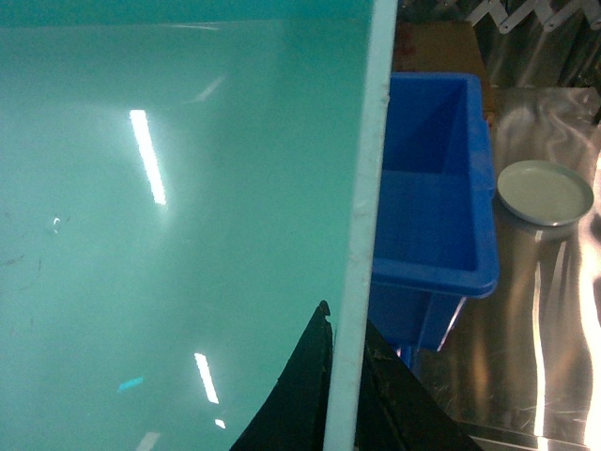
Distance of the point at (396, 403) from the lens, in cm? 6.7 cm
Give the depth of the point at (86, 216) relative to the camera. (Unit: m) 0.185 m
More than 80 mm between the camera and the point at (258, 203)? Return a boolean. true
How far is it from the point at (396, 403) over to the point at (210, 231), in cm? 12.0 cm
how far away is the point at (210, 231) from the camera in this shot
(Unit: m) 0.168 m
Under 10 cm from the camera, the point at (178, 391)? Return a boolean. false
